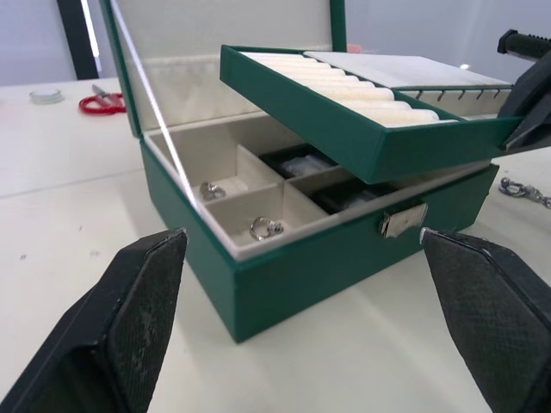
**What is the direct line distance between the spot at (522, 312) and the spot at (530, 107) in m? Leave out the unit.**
0.161

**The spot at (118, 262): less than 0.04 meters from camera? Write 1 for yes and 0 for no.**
0

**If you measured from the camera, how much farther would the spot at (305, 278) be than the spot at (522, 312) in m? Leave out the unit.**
0.132

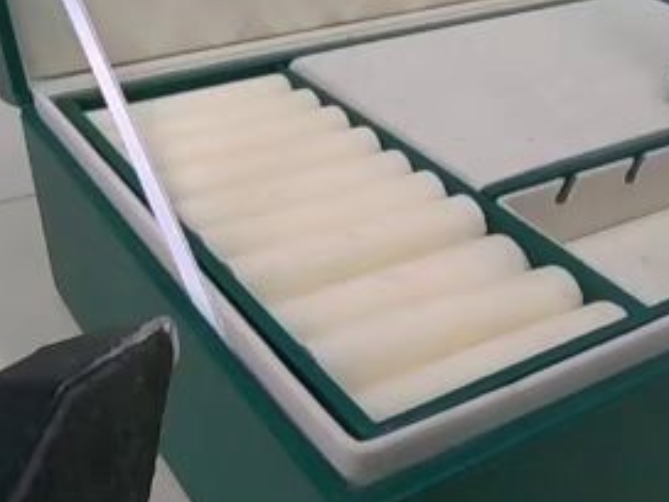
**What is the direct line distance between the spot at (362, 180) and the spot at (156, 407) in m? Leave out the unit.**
0.148

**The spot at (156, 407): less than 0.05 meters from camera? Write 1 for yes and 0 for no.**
0

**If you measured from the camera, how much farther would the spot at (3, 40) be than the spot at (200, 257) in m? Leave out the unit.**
0.062

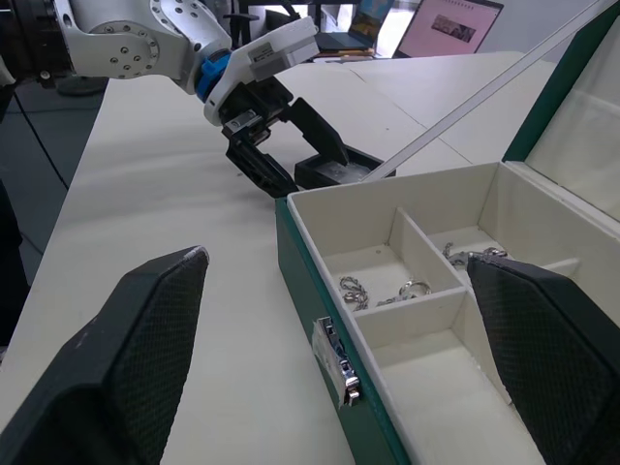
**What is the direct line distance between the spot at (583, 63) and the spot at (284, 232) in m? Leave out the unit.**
0.220

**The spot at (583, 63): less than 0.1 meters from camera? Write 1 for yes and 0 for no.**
0

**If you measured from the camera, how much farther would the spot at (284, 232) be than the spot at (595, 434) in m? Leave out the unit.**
0.167

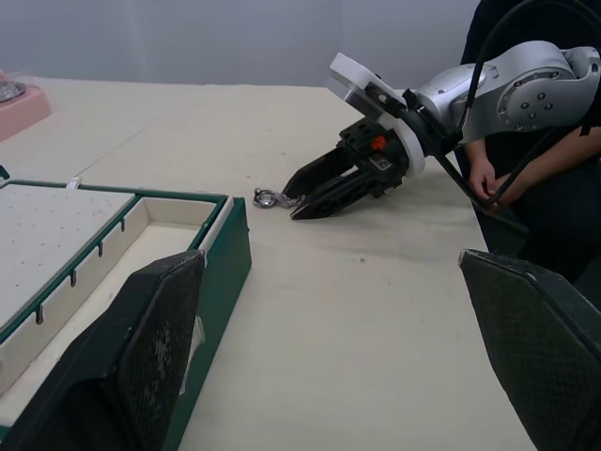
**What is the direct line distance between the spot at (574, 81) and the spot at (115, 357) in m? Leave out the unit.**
0.320

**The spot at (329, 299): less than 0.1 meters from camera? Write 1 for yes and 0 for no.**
0

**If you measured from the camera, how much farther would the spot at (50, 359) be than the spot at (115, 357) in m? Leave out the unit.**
0.129

